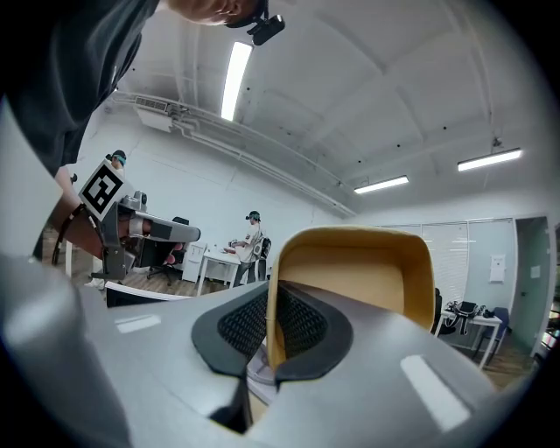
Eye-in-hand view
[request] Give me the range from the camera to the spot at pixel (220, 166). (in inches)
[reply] Roughly 110.3 in from the viewpoint.
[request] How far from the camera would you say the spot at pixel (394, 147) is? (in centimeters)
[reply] I'd estimate 215.3 cm.
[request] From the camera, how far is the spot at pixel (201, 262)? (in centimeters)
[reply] Looks like 236.8 cm.
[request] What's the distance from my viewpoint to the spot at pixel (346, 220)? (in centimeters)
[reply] 430.4 cm from the camera.
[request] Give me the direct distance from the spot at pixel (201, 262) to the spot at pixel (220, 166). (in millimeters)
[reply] Around 2171 mm, point to point.
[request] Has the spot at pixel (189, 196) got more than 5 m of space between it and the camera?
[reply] nope
